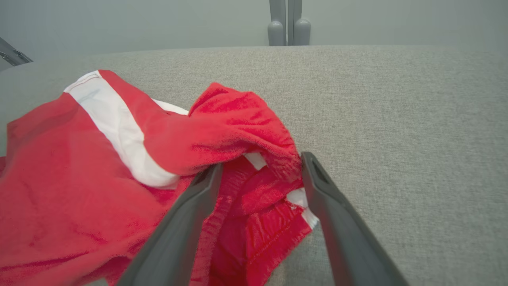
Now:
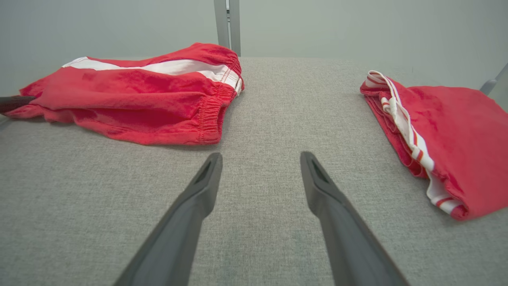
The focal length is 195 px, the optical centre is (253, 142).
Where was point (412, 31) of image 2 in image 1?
out of view
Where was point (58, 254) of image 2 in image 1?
out of view
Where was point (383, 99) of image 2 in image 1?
out of view
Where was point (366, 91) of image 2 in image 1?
out of view
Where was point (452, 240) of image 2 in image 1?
out of view
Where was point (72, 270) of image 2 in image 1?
out of view
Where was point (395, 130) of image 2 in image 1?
out of view
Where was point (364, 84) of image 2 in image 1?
out of view
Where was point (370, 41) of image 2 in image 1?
out of view
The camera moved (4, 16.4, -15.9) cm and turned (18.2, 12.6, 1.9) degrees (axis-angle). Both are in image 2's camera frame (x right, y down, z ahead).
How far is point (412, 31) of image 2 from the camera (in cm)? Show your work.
Same point in image 1: out of view, so can't triangulate
Depth ≈ 63.7 cm
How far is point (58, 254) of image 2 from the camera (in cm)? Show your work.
Same point in image 1: out of view, so can't triangulate
Depth ≈ 13.4 cm
